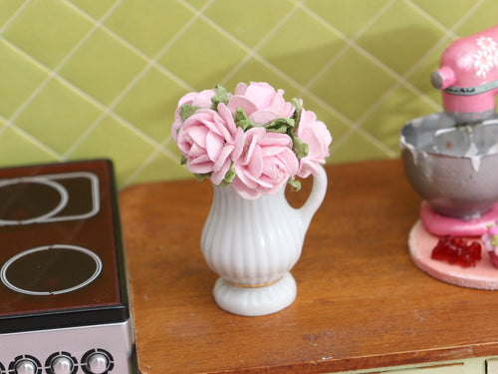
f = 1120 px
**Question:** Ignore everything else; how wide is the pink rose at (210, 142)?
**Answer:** 1.1 cm

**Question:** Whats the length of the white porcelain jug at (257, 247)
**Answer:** 2.7 cm

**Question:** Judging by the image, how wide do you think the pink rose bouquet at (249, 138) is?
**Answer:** 2.3 cm

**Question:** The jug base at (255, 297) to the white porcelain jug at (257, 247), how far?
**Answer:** 1.0 cm

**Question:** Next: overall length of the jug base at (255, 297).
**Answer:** 1.3 cm

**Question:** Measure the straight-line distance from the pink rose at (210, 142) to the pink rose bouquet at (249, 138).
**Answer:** 0.6 cm

